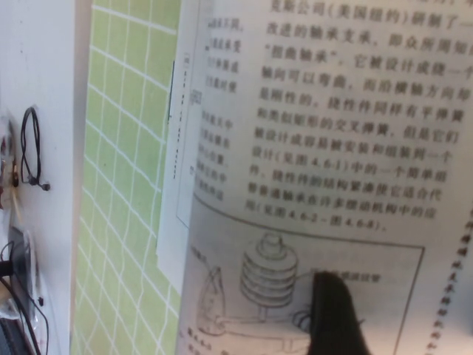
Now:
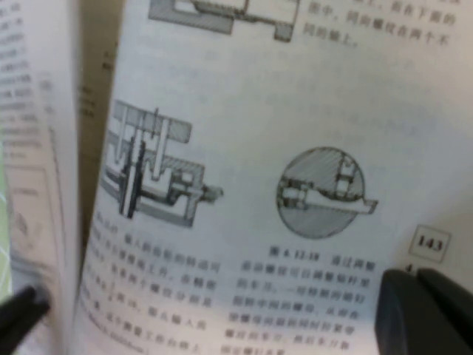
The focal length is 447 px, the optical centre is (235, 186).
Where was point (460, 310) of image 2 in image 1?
on the gripper
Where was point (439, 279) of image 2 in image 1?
on the gripper
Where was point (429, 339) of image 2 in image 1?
on the gripper
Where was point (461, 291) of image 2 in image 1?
on the gripper
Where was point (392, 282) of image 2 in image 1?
on the gripper
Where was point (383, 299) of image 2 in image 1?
on the gripper
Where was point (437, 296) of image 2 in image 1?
on the gripper
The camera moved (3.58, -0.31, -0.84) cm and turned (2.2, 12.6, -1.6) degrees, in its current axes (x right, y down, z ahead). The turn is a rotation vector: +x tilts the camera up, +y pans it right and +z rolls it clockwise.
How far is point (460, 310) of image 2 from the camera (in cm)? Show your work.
Same point in image 1: it moves with the camera, so can't triangulate
Estimated depth ≈ 9.6 cm
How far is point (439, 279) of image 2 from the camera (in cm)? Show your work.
Same point in image 1: it moves with the camera, so can't triangulate
Estimated depth ≈ 11.1 cm
